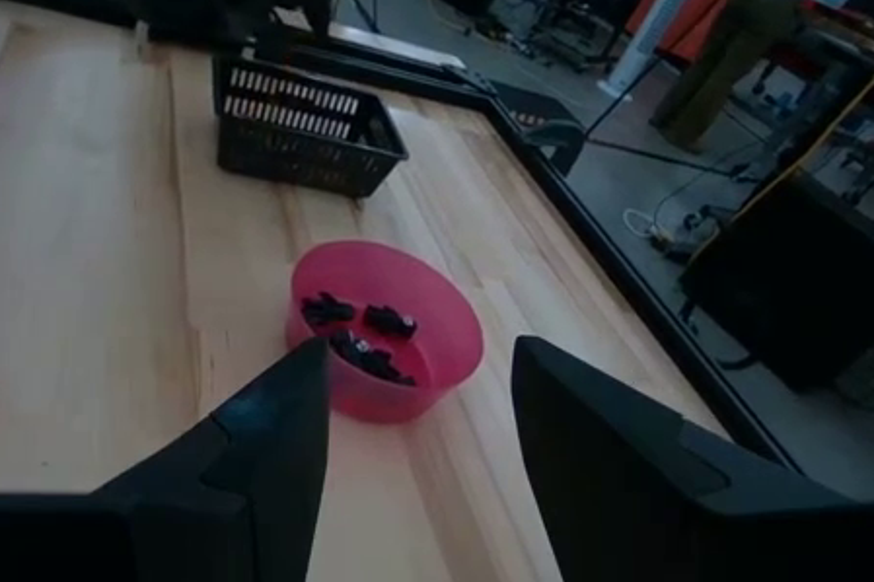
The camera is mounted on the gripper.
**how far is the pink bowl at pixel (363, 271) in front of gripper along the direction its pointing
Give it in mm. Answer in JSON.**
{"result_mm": 288}

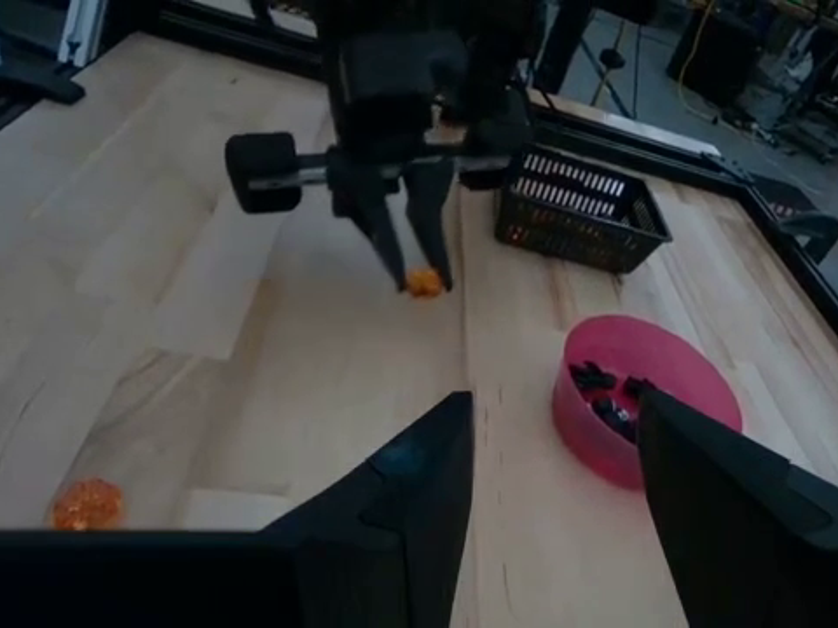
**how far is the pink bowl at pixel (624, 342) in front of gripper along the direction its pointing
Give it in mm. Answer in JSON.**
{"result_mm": 269}

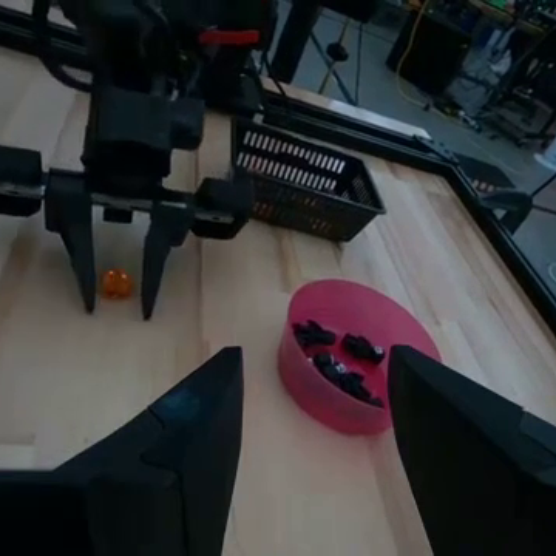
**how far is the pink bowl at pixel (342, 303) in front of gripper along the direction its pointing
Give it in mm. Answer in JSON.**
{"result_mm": 269}

